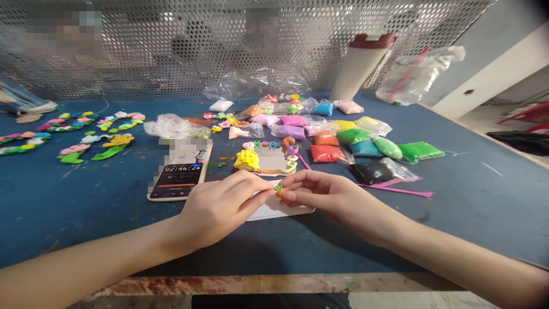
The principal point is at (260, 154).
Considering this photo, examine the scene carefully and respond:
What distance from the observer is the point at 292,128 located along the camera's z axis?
308mm

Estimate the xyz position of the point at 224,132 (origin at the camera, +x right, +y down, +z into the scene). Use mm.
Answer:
(-89, -72, 335)

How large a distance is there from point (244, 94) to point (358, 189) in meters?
0.491

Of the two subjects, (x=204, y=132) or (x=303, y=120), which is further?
(x=303, y=120)

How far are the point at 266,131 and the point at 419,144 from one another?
307mm

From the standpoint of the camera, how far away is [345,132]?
274 millimetres

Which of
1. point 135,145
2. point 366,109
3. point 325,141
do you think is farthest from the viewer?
point 366,109

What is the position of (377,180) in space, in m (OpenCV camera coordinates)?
(0.183, 0.054, 0.213)

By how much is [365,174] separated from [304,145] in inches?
5.09

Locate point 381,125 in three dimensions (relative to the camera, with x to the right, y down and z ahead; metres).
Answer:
(0.282, -0.090, 0.318)

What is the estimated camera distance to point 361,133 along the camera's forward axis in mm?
255

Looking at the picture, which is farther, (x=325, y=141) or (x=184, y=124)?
(x=184, y=124)

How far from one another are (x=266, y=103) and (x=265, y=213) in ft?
1.195

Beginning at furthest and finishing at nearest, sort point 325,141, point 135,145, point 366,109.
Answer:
point 366,109, point 135,145, point 325,141

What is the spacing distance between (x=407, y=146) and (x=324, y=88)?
38.9cm

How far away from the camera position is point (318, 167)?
257mm

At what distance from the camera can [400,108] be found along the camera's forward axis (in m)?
0.416

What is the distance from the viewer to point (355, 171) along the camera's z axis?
23.5 cm

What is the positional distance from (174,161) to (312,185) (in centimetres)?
24.5

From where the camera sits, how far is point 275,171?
23.8cm

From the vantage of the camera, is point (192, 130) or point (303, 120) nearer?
point (192, 130)

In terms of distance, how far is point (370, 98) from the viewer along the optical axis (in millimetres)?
459

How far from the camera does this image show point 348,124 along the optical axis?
314mm
